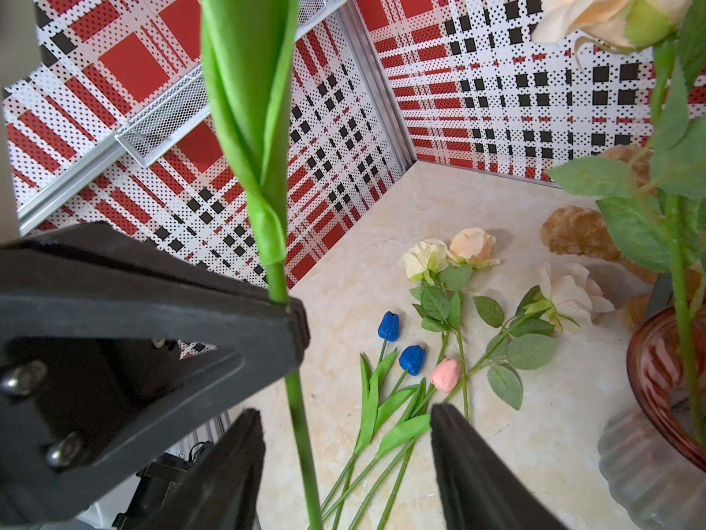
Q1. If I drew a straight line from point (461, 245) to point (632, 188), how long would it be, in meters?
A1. 0.352 meters.

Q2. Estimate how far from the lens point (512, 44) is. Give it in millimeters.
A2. 468 millimeters.

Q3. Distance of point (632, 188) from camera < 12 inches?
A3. Yes.

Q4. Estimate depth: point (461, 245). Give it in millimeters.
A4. 518 millimeters.

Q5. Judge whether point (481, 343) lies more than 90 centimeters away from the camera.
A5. No.

